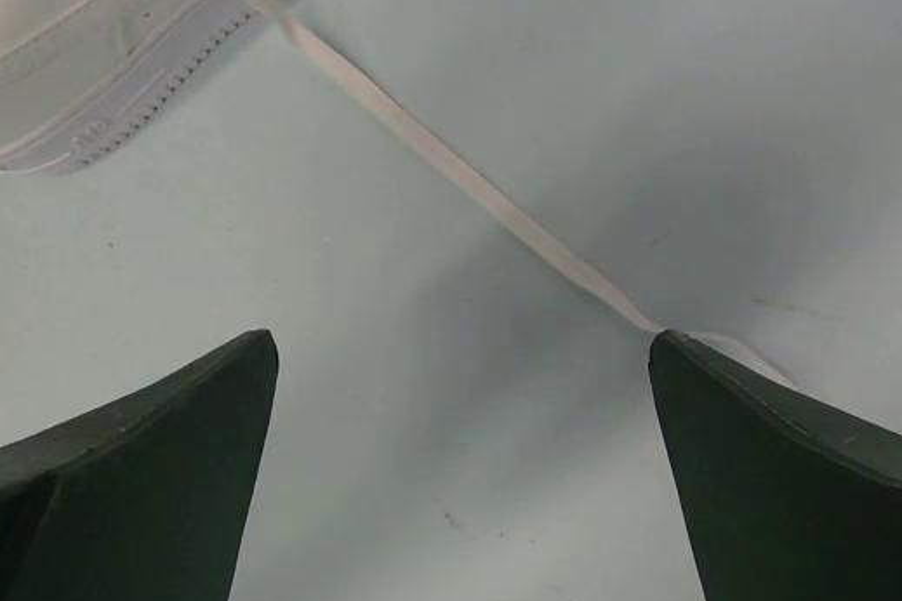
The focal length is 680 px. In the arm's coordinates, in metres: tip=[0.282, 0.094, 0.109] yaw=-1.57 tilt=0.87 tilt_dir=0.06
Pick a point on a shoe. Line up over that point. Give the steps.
Shoe: at (59, 9)
Spot straight below the gripper: (485, 307)
Gap right in the picture ≈ -0.106 m
Gap up in the picture ≈ 0.084 m
Picture right, in the arm's axes = (cos(yaw), sin(yaw)) = (cos(-1.57), sin(-1.57)) = (0.001, -1.000)
Picture up, in the arm's axes = (-sin(yaw), cos(yaw)) = (1.000, 0.001)
Move = gap right · picture right + gap up · picture up = -0.106 · (0.001, -1.000) + 0.084 · (1.000, 0.001) = (0.084, 0.106) m
Goal = tip + move = (0.282, 0.094) + (0.084, 0.106) = (0.366, 0.200) m
Distance to move = √(0.084² + 0.106²) = 0.135 m
Already lined up (within 0.02 m)? 0.135 ≥ 0.02, so no
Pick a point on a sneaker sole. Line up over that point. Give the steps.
Sneaker sole: at (117, 110)
Spot straight below the gripper: (485, 307)
Gap right in the picture ≈ -0.124 m
Gap up in the picture ≈ 0.069 m
Picture right, in the arm's axes = (cos(yaw), sin(yaw)) = (cos(-1.57), sin(-1.57)) = (0.001, -1.000)
Picture up, in the arm's axes = (-sin(yaw), cos(yaw)) = (1.000, 0.001)
Move = gap right · picture right + gap up · picture up = -0.124 · (0.001, -1.000) + 0.069 · (1.000, 0.001) = (0.069, 0.124) m
Goal = tip + move = (0.282, 0.094) + (0.069, 0.124) = (0.351, 0.218) m
Distance to move = √(0.069² + 0.124²) = 0.142 m
Already lined up (within 0.02 m)? 0.142 ≥ 0.02, so no
